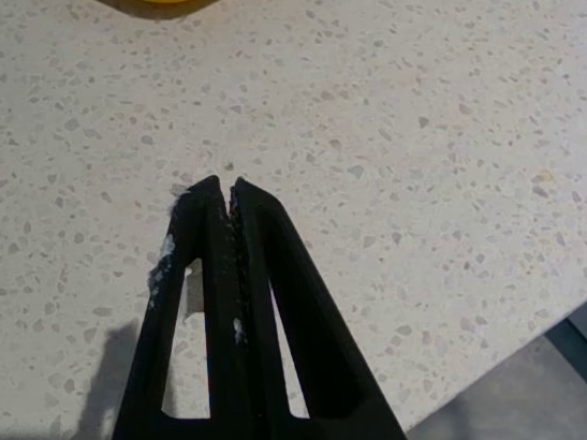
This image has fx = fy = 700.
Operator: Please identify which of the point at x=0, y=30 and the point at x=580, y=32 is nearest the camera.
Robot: The point at x=0, y=30.
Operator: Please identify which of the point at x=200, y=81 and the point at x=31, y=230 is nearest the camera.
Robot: The point at x=31, y=230.
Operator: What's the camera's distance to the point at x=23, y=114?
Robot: 24.1 cm.
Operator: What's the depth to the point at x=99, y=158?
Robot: 23.9 cm.
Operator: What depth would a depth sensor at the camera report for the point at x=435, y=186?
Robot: 25.8 cm.
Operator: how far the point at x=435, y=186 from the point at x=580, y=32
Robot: 9.5 cm.
